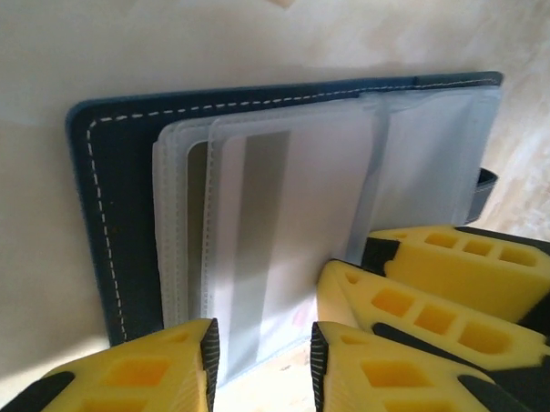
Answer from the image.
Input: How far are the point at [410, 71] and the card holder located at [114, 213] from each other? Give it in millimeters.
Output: 101 mm
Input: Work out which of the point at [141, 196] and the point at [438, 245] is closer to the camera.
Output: the point at [141, 196]
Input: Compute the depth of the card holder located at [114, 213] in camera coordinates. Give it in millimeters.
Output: 73 mm
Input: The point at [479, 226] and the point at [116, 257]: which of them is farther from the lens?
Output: the point at [479, 226]
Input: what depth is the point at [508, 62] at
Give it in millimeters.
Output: 157 mm
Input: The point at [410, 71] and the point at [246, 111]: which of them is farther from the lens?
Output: the point at [410, 71]
